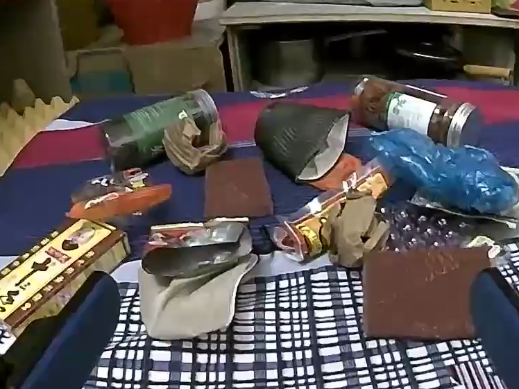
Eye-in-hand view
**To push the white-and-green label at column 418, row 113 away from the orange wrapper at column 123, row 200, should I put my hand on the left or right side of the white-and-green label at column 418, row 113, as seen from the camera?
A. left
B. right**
A

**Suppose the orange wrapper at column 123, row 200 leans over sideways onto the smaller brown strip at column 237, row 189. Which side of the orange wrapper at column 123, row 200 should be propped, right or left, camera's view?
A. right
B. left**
A

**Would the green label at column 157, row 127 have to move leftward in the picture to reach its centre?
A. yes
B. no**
B

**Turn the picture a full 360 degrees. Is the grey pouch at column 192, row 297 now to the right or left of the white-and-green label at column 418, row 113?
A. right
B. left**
B

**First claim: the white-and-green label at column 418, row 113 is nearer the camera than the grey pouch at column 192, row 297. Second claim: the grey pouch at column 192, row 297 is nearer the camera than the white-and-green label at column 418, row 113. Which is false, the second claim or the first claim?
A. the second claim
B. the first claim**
B

